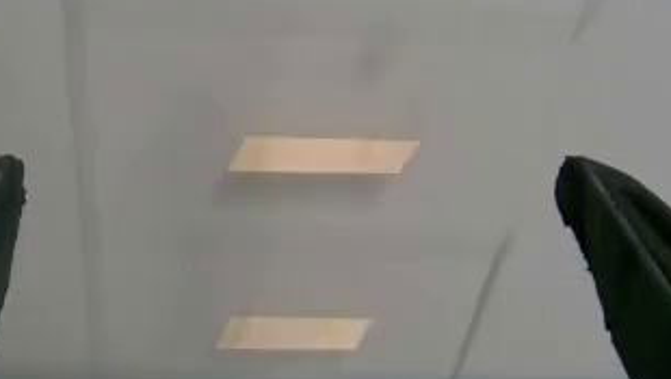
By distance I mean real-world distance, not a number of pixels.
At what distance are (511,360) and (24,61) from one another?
65.4 centimetres

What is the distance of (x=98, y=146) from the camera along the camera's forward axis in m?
0.62

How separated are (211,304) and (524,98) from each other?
0.38m

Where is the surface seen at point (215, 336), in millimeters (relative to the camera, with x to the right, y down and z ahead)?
(-137, 166, 791)

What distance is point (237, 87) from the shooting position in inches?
23.66

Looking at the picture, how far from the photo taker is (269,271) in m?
0.74

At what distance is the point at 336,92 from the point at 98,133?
213 mm

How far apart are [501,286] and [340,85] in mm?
322

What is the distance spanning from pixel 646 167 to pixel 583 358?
11.50 inches

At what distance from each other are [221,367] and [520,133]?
1.398 ft

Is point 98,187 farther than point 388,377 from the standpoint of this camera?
No

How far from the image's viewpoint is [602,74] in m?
0.65

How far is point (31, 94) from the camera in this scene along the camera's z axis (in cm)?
57.5

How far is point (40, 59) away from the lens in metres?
0.56

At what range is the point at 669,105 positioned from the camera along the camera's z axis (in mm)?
686

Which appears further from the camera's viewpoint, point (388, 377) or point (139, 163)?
point (388, 377)

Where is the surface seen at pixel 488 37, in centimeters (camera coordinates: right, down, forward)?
(12.5, -12.6, 61.1)

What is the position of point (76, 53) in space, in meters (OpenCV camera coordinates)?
(-0.212, -0.112, 0.559)

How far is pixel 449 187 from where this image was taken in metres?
0.70

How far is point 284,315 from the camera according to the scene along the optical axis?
782 millimetres
